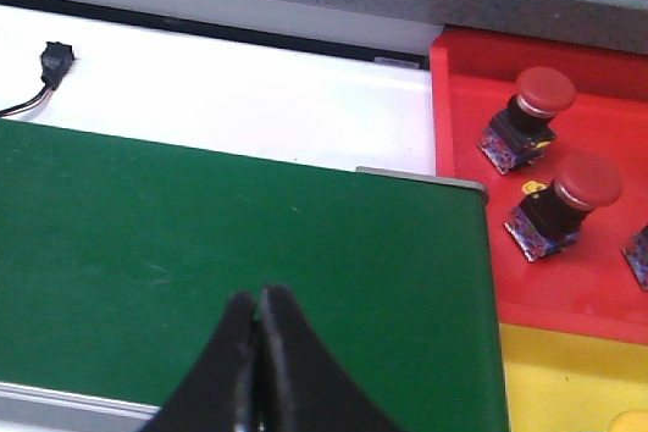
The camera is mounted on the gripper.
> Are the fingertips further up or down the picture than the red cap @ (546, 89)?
In the picture, the fingertips appear further down.
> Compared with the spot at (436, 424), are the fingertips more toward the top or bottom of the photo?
The fingertips are nearer the top of the photo than the spot at (436, 424).
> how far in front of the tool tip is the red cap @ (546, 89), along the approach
Roughly 289 millimeters ahead of the tips.
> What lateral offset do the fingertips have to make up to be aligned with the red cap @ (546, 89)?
My estimate is 184 millimeters to the right.
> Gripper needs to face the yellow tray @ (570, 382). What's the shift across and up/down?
182 millimeters to the right and 169 millimeters down, roughly.
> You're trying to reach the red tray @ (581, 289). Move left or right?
Right, judging by the image.
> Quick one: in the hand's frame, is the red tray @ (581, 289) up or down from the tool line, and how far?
The gripper's vertical error to the red tray @ (581, 289), expressed in its own frame, is 137 millimeters down.
